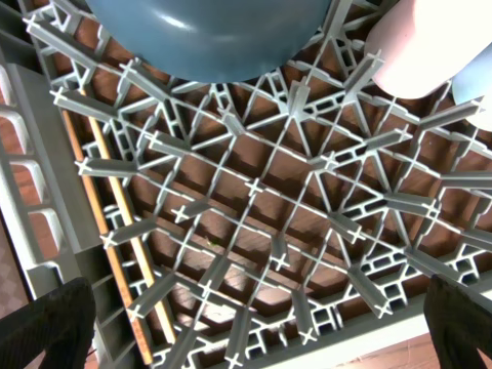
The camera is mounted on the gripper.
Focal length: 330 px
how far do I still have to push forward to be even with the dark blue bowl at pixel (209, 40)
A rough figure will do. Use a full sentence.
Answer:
In the pointing direction, the distance still to close between the jaws and the dark blue bowl at pixel (209, 40) is 17 centimetres.
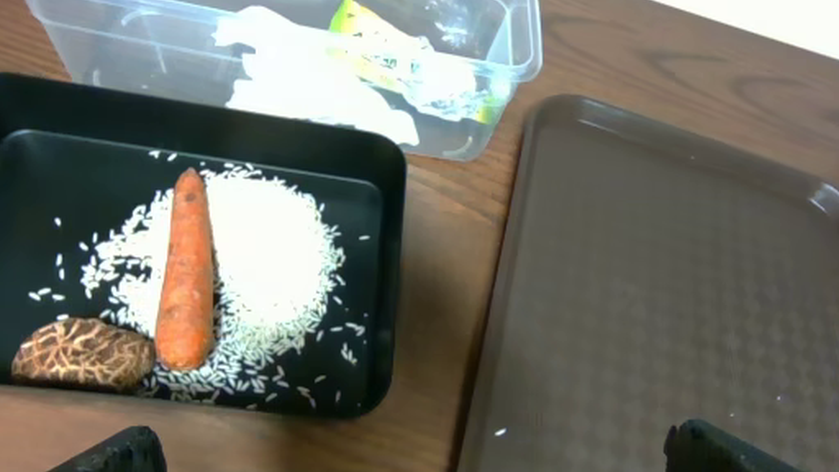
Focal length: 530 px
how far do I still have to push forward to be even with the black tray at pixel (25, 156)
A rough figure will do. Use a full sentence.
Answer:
In the pointing direction, the distance still to close between the jaws and the black tray at pixel (25, 156) is 26 centimetres.
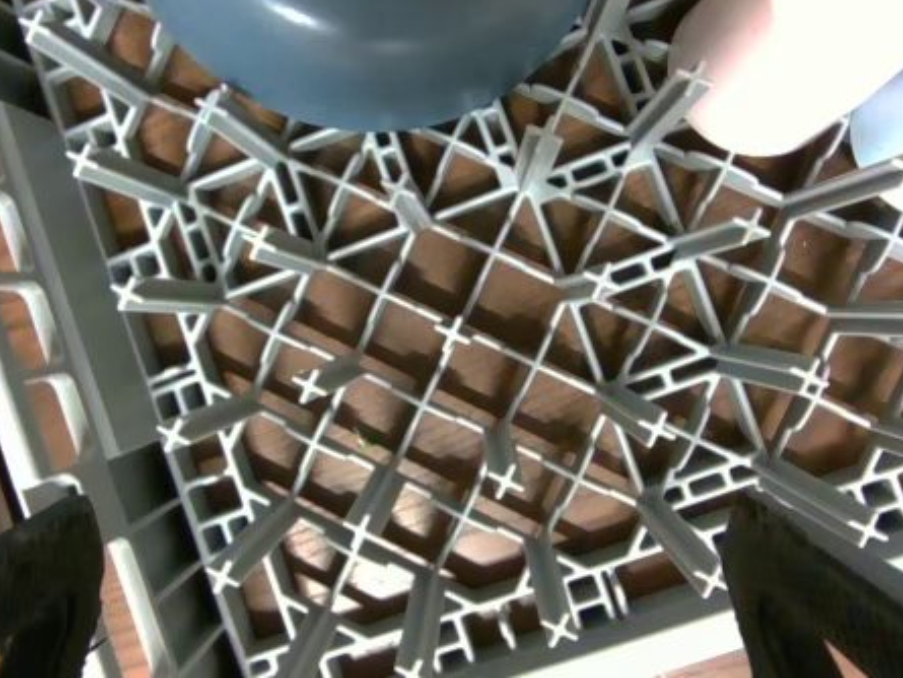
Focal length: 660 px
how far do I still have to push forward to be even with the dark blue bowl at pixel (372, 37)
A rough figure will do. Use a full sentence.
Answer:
In the pointing direction, the distance still to close between the jaws and the dark blue bowl at pixel (372, 37) is 17 centimetres.
